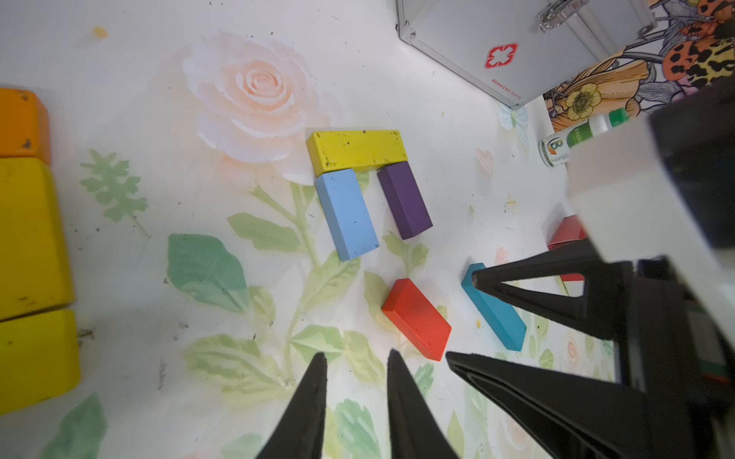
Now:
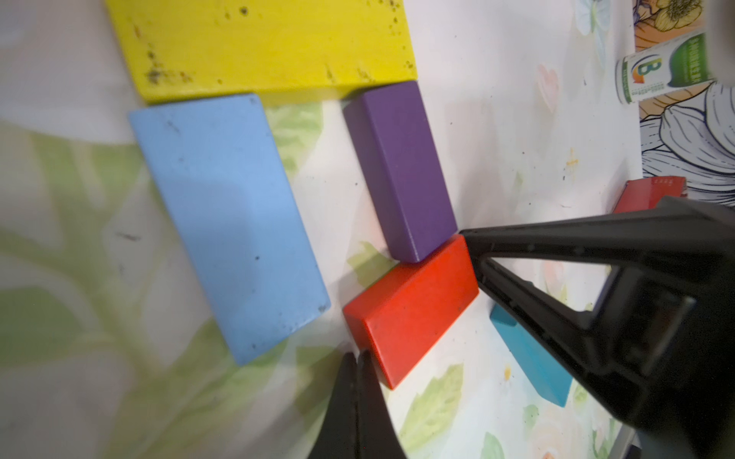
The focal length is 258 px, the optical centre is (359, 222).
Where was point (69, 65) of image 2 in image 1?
[298, 162]
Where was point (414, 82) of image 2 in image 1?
[406, 161]
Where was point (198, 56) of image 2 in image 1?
[337, 157]
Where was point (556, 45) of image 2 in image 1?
[487, 137]
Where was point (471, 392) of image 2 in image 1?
[454, 325]
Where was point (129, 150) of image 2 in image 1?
[312, 187]
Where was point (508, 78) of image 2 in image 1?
[457, 156]
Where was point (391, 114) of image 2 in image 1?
[398, 174]
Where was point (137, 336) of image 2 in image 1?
[313, 250]
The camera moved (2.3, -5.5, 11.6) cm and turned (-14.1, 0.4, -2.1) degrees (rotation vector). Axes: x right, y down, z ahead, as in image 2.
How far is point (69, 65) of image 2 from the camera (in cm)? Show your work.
In image 1: (298, 162)
Lens distortion: small, but non-square pixels can throw off triangulation
Depth by eye ≈ 6.0 cm
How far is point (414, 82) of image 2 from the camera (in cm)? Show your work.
In image 1: (406, 161)
Lens distortion: small, but non-square pixels can throw off triangulation
Depth by eye ≈ 10.0 cm
